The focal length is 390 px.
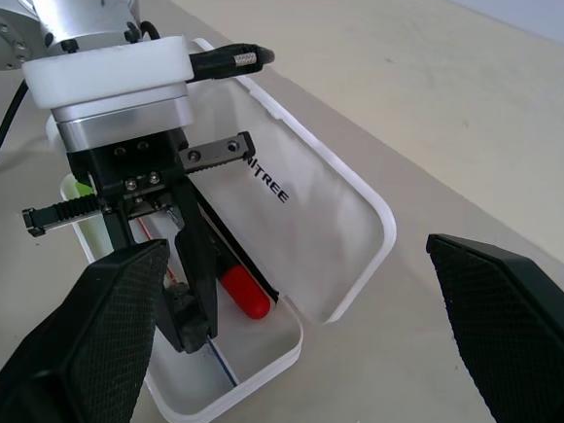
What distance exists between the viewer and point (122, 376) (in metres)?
0.07

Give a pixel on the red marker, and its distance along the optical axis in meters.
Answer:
(243, 292), 0.230 meters

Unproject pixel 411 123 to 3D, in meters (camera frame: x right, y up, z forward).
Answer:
(0.126, 0.085, 0.378)

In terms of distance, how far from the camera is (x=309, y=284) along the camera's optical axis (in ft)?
0.69

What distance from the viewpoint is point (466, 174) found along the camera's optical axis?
333mm

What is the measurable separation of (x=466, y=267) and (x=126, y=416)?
0.08 metres

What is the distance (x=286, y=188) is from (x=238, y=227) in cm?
5.6

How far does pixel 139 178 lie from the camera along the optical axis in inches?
6.30

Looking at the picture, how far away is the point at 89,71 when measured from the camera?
0.12m

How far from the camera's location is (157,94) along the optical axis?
13.6 cm

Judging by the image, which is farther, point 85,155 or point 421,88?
point 421,88

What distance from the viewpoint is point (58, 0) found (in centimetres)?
16.2

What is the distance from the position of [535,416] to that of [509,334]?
0.044 feet

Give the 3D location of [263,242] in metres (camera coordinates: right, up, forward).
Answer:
(-0.012, -0.019, 0.235)

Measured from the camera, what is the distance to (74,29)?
0.525 feet

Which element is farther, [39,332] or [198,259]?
[198,259]

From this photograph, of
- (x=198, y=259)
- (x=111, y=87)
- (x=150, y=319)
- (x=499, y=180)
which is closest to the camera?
(x=150, y=319)

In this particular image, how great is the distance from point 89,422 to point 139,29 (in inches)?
6.68
